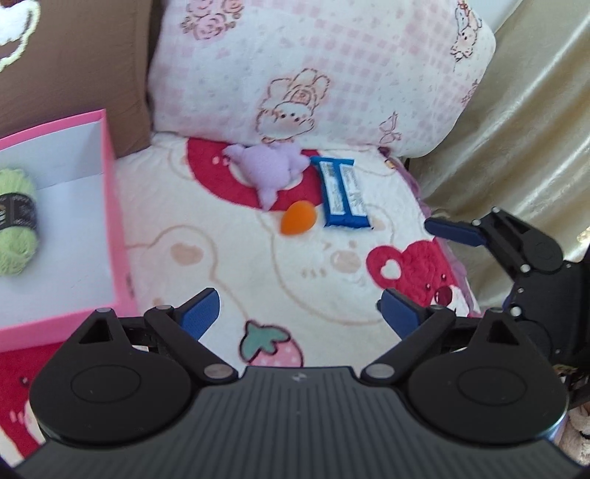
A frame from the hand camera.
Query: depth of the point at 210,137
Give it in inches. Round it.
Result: Maybe 15 in.
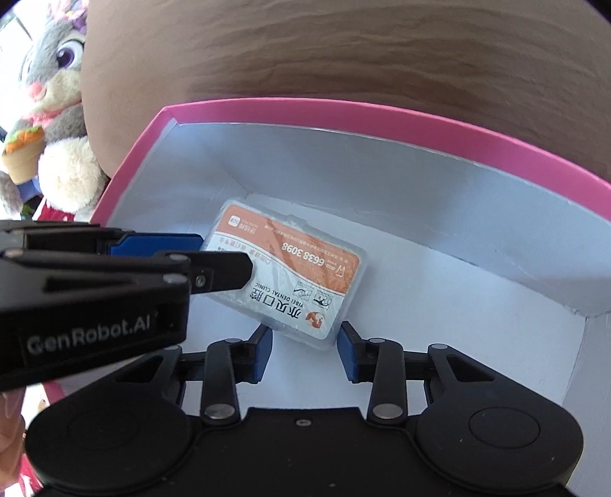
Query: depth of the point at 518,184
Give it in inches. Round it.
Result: Maybe 3 in.
